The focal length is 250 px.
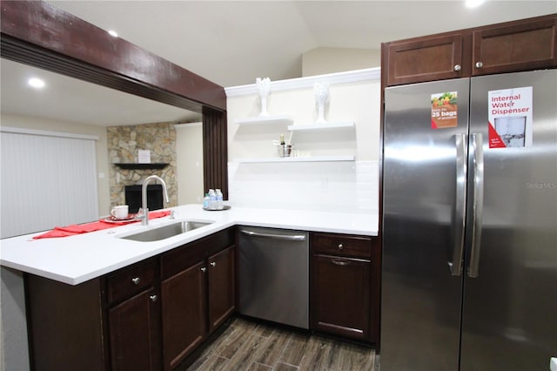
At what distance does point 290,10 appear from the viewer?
3.17m

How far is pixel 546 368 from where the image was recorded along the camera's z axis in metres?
1.35

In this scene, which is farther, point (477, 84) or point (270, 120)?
point (270, 120)

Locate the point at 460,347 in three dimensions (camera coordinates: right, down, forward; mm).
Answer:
(1101, 975, 1504)

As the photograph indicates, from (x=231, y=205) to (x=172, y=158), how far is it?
172 inches

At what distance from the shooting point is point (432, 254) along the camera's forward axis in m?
1.53

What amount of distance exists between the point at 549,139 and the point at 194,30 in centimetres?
352

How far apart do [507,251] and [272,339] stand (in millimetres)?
1702

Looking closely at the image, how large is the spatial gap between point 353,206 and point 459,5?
2318mm

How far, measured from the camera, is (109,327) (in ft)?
3.84

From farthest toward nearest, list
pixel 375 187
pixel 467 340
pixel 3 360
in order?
pixel 375 187
pixel 467 340
pixel 3 360

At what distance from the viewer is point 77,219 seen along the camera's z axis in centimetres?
617

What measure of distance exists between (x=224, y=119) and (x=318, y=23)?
197cm

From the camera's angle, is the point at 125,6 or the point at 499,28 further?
the point at 125,6

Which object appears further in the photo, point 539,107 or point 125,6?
point 125,6

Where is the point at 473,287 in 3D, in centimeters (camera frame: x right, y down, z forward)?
(115, 60, 146)

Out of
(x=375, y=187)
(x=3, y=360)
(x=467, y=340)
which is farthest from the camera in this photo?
(x=375, y=187)

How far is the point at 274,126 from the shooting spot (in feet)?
9.14

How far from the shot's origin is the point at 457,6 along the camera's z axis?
256 centimetres

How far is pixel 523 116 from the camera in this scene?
134cm

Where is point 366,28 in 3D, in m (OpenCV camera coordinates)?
(1.20, -2.13, 3.37)

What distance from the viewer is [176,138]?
6535 millimetres

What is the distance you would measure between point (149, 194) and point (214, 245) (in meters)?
5.70
